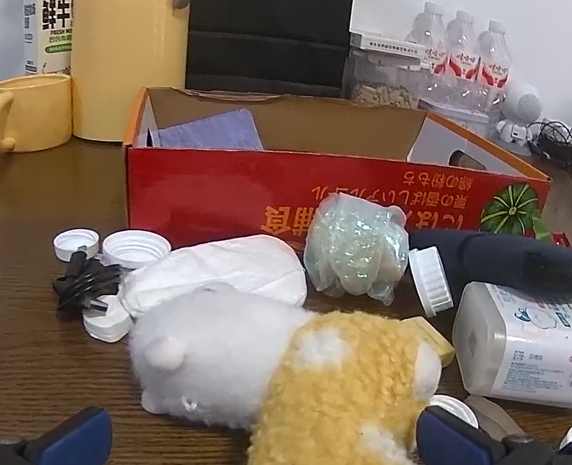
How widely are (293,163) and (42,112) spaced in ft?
1.096

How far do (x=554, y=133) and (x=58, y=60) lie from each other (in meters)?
0.829

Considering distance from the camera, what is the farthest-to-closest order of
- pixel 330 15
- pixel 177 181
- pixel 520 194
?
pixel 330 15 → pixel 520 194 → pixel 177 181

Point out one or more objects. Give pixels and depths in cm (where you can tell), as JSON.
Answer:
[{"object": "open red cardboard box", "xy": [225, 190], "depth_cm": 29.4}, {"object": "yellow thermos jug", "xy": [130, 17], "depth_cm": 46.4}, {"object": "yellow-and-white plush toy", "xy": [301, 397], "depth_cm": 13.9}, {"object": "dark oblong case", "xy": [526, 262], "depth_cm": 23.0}, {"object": "iridescent wrapped ball", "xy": [355, 252], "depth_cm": 25.5}, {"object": "white cloth", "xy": [223, 274]}]

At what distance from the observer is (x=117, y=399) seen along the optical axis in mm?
189

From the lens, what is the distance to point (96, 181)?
1.360ft

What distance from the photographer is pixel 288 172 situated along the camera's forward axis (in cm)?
29.8

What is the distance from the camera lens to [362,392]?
140mm

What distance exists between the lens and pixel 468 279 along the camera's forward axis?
26.3cm

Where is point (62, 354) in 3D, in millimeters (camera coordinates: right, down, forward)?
(-108, 56, 208)

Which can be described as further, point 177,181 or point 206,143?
point 206,143

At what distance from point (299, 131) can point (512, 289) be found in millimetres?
337

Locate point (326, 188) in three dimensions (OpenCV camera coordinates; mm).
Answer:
(26, -29, 308)

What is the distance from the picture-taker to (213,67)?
640mm

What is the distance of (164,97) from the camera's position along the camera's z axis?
18.61 inches

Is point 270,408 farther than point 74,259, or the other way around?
point 74,259

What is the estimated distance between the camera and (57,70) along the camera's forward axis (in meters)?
0.545
